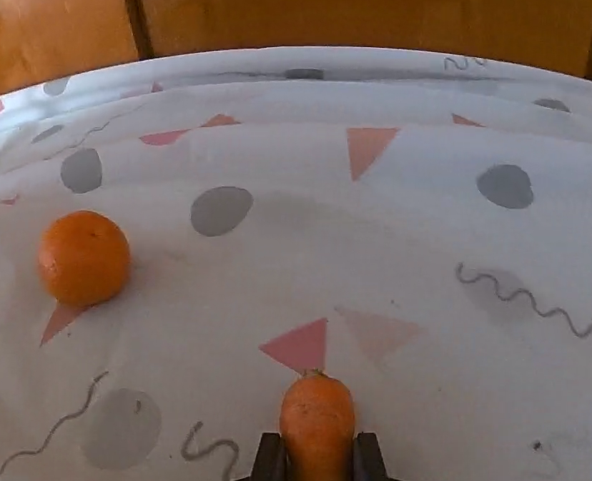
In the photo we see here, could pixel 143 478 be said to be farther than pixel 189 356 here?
No

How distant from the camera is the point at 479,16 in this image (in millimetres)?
291

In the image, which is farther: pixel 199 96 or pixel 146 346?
pixel 199 96

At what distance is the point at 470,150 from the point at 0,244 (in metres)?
0.250

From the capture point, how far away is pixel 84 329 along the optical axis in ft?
0.525

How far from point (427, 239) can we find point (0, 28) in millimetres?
449

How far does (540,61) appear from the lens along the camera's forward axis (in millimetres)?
299

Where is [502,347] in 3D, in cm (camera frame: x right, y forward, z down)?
(7.2, 13.8, 3.5)

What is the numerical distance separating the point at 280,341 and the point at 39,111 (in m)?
0.351

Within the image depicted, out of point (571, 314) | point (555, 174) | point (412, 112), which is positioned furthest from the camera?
point (412, 112)

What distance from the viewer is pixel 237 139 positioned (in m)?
0.219

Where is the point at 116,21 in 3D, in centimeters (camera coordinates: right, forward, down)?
(-15.8, 33.6, -20.2)

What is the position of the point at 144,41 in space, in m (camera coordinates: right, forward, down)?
(-0.133, 0.349, -0.182)

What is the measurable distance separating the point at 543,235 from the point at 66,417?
0.208 metres

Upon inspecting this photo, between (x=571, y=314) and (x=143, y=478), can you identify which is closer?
(x=143, y=478)

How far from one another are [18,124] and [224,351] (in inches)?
14.15

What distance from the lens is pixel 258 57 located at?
1.077ft

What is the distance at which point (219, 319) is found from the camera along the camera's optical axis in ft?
0.520

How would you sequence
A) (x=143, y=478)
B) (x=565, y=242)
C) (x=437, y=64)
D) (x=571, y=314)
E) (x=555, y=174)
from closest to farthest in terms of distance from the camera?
(x=143, y=478) → (x=571, y=314) → (x=565, y=242) → (x=555, y=174) → (x=437, y=64)

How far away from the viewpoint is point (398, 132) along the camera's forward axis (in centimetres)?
20.2

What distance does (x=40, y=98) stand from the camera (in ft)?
1.127

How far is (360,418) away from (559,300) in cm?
9.5

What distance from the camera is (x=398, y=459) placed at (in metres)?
0.112
